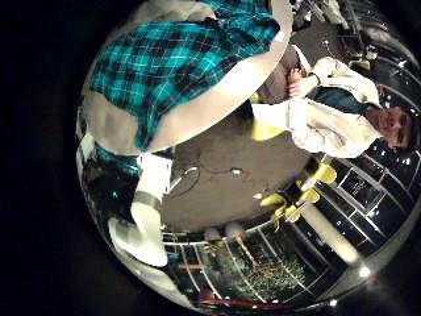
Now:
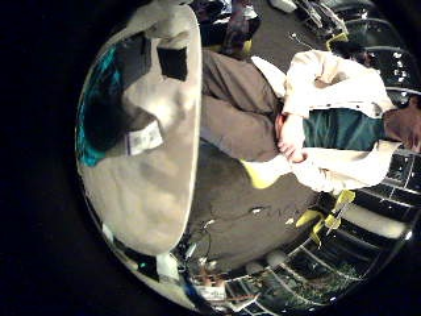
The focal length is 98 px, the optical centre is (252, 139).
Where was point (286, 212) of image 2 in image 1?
[258, 185]
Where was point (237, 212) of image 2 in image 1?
[220, 167]
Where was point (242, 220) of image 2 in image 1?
[221, 177]
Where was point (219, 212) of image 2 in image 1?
[205, 161]
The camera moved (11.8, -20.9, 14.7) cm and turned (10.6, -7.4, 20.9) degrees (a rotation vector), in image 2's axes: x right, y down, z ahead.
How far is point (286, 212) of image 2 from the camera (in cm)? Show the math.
Match in image 1: (258, 185)
Lens distortion: too large to triangulate
Depth by eye ~ 143.0 cm
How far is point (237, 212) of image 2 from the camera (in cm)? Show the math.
Match in image 1: (220, 167)
Lens distortion: too large to triangulate
Depth by eye ~ 102.5 cm
